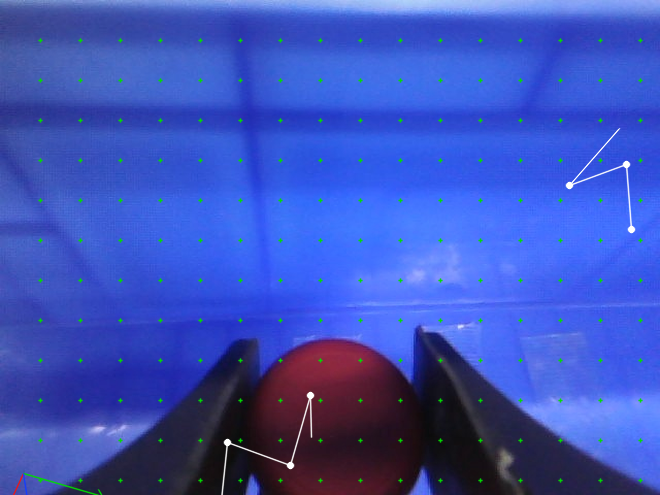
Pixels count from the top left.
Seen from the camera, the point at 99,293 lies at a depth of 204 mm.
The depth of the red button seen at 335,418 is 99 mm.
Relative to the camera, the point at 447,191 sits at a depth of 164 mm.
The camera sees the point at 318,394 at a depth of 101 mm.
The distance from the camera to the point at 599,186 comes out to 168 mm.
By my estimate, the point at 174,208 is 162 mm from the camera.
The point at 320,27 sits 111 mm from the camera.
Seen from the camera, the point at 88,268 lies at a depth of 188 mm.
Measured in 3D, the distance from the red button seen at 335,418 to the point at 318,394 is 6 mm.
